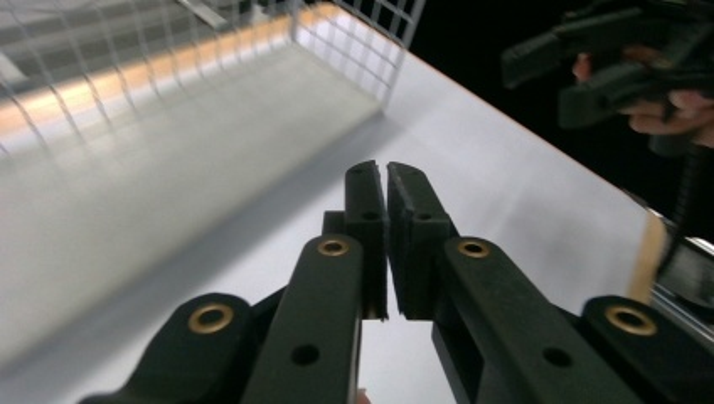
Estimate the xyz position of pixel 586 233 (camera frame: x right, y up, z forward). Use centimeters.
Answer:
(25.1, -3.4, 39.7)

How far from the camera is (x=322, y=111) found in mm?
393

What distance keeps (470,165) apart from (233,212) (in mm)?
264

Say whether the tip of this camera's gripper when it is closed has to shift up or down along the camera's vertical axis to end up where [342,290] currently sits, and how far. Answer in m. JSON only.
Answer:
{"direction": "down", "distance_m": 0.020}

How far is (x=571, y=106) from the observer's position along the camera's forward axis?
19.3 cm

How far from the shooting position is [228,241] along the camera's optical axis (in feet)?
0.967

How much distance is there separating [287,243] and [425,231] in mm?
238

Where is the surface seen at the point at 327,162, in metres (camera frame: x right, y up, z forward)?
(-0.030, 0.040, 0.371)

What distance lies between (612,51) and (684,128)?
0.076m

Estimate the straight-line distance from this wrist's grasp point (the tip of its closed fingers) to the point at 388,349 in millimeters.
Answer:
202

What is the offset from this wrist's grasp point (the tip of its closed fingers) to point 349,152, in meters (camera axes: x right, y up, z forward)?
(-0.013, 0.048, 0.278)

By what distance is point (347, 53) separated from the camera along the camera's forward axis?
0.491m

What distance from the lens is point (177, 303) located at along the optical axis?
25.8 cm

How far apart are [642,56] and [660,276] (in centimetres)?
26.9

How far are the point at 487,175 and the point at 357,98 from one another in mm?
172

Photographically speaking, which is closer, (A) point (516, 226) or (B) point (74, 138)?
(B) point (74, 138)

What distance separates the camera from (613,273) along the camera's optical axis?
0.372 m

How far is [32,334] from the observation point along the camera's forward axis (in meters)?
0.220

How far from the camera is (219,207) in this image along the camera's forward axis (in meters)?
0.298

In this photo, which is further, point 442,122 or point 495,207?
point 442,122

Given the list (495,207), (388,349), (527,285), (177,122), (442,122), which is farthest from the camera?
(442,122)

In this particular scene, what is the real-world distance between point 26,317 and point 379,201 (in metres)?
0.257

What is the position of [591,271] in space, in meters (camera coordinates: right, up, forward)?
(0.237, -0.070, 0.367)

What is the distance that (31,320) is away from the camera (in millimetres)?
223

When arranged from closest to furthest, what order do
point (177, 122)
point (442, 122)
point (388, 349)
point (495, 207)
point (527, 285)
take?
point (527, 285), point (388, 349), point (177, 122), point (495, 207), point (442, 122)

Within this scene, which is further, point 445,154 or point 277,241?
point 445,154

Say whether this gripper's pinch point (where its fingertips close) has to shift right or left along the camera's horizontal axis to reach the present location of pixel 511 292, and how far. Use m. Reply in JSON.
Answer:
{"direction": "right", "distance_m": 0.022}
